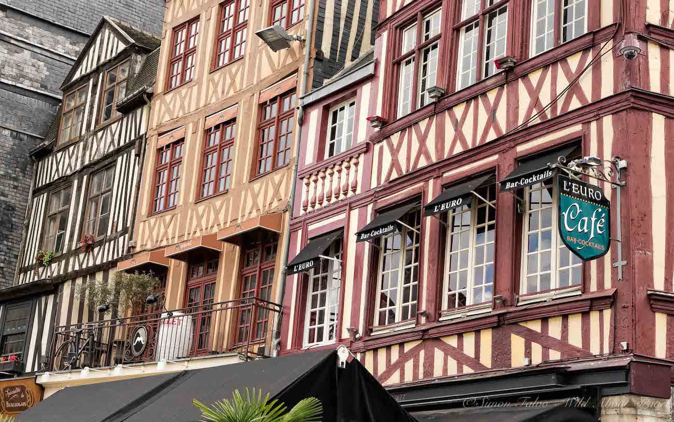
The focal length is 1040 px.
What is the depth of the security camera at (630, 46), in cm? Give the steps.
Edges: (630, 33), (630, 59)
Physical size ≈ 23.9 cm
Size in the image = 59 - 33 = 26 px
Depth = focal length · physical size / size in the image = 1040 · 23.9 / 26 = 956.0 cm
